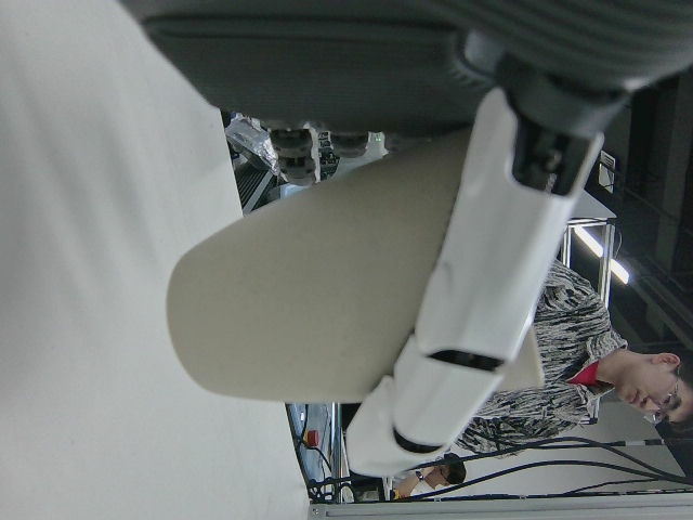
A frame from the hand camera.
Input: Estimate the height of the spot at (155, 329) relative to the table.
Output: around 0.0 in
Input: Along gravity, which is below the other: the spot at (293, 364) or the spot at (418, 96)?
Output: the spot at (293, 364)
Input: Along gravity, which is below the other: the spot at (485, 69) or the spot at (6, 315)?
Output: the spot at (6, 315)
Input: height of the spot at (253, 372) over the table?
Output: around 5.1 in
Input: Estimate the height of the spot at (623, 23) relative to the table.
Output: around 7.8 in
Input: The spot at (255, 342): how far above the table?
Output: around 5.1 in
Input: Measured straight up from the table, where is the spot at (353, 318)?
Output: around 6.1 in
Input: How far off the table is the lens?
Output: around 6.7 in
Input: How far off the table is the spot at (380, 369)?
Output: around 6.3 in
